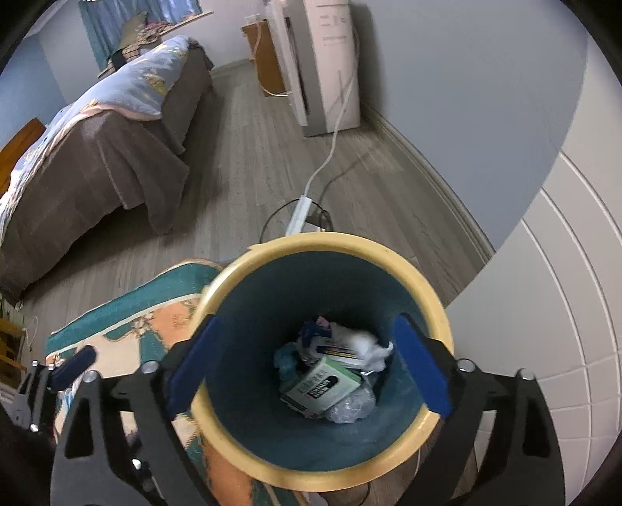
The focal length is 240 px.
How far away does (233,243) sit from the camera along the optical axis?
0.62m

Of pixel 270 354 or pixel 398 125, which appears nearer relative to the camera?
pixel 270 354

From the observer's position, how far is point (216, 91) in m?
1.54

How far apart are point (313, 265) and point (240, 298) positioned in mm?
92

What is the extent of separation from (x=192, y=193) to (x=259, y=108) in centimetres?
68.3

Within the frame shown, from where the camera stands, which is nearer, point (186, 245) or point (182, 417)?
point (182, 417)

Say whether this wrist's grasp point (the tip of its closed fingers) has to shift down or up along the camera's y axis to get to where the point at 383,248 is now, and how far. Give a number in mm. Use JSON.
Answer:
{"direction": "up", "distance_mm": 43}

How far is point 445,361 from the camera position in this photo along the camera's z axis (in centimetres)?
7.2

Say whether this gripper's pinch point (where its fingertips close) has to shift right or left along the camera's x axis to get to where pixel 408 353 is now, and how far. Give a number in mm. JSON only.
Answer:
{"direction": "right", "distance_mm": 44}

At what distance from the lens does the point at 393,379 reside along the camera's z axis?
0.29m

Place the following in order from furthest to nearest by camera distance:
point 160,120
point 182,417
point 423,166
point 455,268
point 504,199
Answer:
point 160,120 > point 423,166 > point 455,268 > point 504,199 > point 182,417

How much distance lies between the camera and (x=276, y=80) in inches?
44.07

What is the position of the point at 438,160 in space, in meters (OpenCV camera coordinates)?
(0.340, -0.245, 0.523)

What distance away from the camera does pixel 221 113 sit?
1181 mm

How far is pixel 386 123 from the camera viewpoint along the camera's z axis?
0.71 m

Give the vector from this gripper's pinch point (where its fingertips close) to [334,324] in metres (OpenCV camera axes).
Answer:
(0.044, 0.083, 0.273)

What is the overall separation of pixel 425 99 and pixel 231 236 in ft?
2.09

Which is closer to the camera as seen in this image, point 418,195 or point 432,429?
point 432,429

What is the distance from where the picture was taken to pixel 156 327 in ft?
0.84

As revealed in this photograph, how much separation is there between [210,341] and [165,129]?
0.91 metres

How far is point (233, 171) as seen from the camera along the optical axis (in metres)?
0.80

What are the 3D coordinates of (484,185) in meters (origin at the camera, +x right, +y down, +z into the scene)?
(0.368, -0.145, 0.384)

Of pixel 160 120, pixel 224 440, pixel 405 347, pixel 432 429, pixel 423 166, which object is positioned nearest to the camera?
pixel 405 347

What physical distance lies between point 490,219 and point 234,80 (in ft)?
7.26

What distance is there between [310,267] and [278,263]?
0.123 feet

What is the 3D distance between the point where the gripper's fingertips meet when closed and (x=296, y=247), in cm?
13.7

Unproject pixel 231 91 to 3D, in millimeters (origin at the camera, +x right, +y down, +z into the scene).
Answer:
(-583, -1239, 1438)
